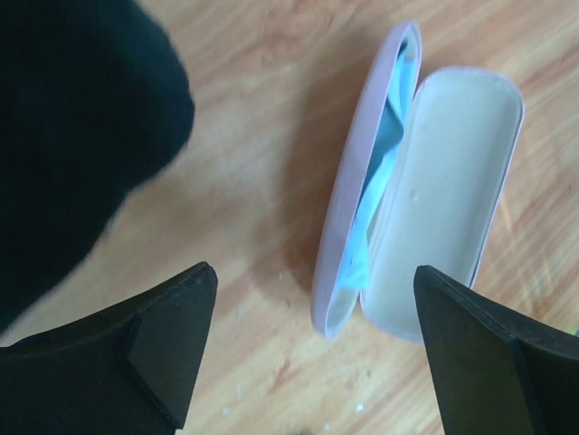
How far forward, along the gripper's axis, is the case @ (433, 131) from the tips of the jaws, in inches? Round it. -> Looks like 4 in.
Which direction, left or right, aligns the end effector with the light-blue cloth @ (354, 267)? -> Right, no doubt.
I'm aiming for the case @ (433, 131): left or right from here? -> The answer is right.
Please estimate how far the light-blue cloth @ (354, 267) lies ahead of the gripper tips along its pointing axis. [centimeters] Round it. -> About 3 cm, forward only.
